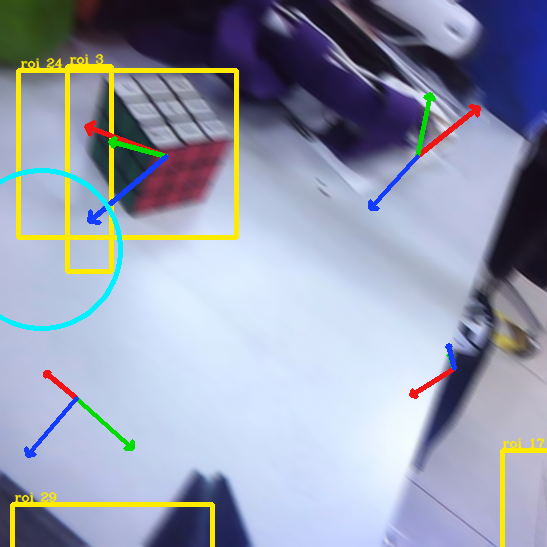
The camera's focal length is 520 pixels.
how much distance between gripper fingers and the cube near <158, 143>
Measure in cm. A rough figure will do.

22

